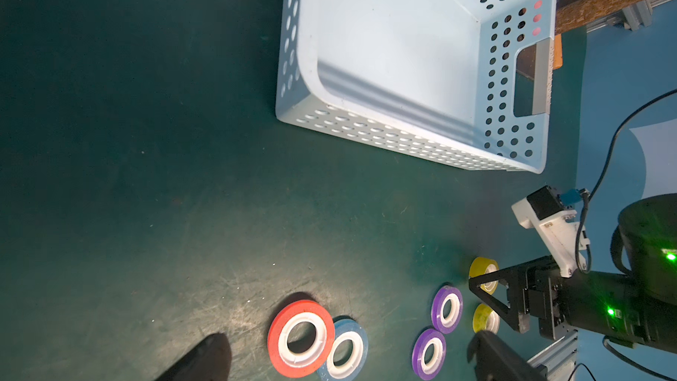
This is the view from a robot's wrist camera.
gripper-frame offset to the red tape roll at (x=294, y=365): 0.047 m left, 0.120 m down, 0.056 m forward
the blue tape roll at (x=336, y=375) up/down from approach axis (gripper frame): 0.156 m down
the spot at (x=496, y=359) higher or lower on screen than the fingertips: lower
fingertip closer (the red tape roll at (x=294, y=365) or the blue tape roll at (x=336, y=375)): red tape roll
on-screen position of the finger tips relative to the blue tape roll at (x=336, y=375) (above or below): above
